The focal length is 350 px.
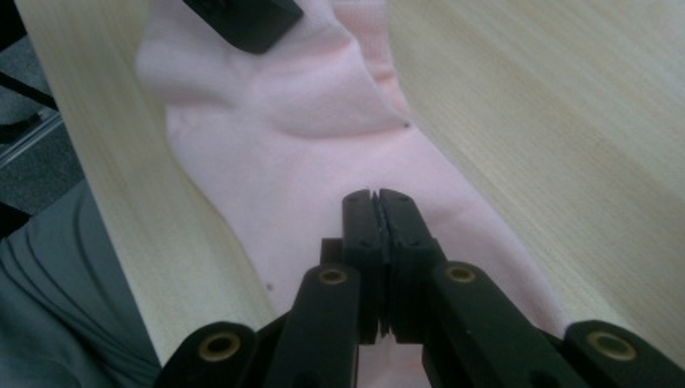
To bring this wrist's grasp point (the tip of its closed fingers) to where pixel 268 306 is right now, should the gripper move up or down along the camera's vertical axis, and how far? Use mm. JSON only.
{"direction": "down", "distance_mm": 35}

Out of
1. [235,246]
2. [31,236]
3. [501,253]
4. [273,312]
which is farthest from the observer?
[31,236]

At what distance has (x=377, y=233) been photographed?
7.8 centimetres

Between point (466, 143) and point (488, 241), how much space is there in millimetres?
46

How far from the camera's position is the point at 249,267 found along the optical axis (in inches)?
5.62

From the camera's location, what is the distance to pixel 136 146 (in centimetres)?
17.3

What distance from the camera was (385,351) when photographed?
0.108 metres

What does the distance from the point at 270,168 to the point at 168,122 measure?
0.076 meters

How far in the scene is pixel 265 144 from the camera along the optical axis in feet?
0.435

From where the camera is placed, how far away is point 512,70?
0.142 m

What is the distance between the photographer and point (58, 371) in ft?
0.636

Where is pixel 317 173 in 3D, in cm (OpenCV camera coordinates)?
(-0.8, -0.7, 12.3)

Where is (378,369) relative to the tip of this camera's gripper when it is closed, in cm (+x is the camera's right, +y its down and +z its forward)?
(0.3, 5.0, 0.0)

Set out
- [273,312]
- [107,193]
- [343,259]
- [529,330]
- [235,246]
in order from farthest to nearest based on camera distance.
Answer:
[107,193], [235,246], [273,312], [343,259], [529,330]

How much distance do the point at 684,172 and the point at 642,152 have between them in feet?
0.043

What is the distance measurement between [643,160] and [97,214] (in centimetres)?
29.1

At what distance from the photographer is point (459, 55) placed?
0.149 meters

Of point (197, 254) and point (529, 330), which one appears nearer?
point (529, 330)

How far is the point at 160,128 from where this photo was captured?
0.173m

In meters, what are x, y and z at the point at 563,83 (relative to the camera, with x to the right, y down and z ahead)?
(0.086, -0.043, 0.136)

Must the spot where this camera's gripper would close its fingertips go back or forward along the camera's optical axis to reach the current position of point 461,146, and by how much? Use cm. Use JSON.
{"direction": "forward", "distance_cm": 2.5}

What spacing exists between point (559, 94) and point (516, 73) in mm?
18

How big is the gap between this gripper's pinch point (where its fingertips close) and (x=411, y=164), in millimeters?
23

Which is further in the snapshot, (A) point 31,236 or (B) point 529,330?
(A) point 31,236

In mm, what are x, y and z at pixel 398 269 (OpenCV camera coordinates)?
(12, 15, 72)

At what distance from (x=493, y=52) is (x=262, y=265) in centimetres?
12.9

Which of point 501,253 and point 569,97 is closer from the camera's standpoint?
point 501,253
